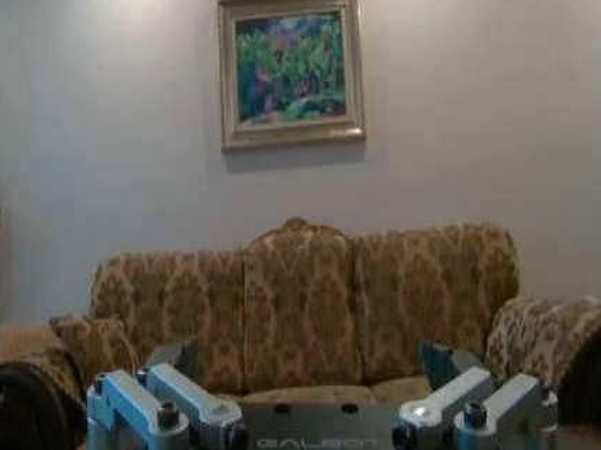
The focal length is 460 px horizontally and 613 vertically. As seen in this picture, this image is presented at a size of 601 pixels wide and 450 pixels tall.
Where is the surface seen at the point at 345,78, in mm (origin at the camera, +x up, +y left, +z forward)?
(611, -245, 2503)

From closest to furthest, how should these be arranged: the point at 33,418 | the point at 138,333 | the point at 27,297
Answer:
the point at 33,418 → the point at 138,333 → the point at 27,297

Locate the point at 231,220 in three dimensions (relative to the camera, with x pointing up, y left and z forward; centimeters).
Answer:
(2.4, 37.7, 246.9)

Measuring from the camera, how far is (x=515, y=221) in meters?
2.450

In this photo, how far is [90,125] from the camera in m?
2.504

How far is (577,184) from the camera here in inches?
97.03

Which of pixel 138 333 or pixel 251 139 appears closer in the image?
pixel 138 333

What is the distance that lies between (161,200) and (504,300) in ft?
5.778

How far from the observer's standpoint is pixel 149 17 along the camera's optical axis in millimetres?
2542

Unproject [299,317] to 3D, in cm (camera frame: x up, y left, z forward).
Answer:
(-31.4, 0.9, 211.5)

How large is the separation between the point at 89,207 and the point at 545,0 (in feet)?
8.758

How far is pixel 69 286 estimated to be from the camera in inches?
96.03

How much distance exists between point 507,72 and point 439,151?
0.501 m

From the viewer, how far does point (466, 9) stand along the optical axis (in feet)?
8.325

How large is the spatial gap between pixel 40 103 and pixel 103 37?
0.458 metres

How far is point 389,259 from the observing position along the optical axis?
2.146 m

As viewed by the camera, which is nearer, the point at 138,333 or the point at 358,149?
the point at 138,333

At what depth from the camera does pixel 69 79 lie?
8.278ft

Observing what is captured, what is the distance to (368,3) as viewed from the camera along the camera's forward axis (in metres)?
2.546

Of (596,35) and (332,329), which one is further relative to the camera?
(596,35)

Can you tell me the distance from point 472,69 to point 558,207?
0.710m

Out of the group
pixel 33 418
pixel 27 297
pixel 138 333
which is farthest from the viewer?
pixel 27 297

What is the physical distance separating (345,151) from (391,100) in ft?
1.090
